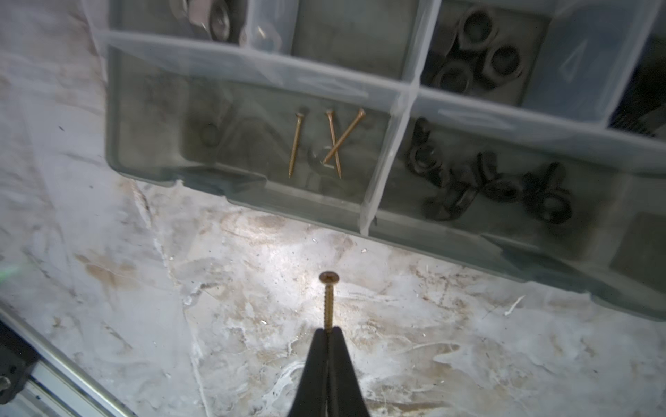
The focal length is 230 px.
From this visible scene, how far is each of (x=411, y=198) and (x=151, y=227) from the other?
0.202m

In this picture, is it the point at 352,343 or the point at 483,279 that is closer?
the point at 483,279

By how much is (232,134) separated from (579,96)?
0.618 ft

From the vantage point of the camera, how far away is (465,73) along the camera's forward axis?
0.429 ft

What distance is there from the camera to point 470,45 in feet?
0.416

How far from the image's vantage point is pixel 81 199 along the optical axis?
0.191 metres

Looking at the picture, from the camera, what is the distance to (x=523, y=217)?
152mm

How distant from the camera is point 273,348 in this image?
19.4 cm

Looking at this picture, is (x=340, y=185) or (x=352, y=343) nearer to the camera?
(x=340, y=185)

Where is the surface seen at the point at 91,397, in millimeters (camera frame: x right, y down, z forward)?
(-234, 176, 230)

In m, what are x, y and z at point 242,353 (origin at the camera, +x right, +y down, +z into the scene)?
(-0.073, 0.117, 0.199)

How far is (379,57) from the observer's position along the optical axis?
14.5 cm

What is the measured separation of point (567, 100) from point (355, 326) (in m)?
0.176

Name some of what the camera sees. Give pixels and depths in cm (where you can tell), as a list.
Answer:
- brass screw [328,300]
- black wing nuts [486,188]: 14.3 cm
- table [432,324]: 17.4 cm

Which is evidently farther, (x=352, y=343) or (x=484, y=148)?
(x=352, y=343)

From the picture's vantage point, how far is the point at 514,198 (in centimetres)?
13.7

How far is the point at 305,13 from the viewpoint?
0.479 feet

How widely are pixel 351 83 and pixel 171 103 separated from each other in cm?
13.8
